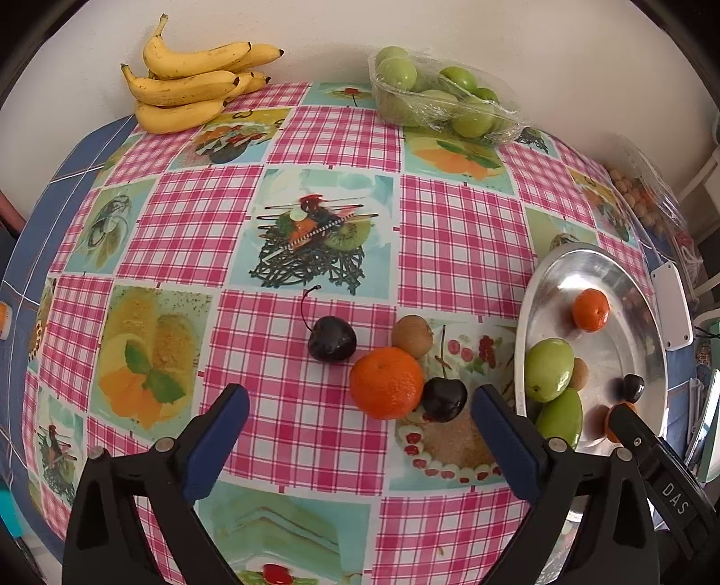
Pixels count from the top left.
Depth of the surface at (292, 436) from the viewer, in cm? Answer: 15.3
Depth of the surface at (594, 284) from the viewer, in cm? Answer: 19.6
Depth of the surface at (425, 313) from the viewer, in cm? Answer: 18.4
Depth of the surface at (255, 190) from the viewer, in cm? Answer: 21.2
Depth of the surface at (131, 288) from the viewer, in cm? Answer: 17.6
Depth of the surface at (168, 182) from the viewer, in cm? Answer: 21.4
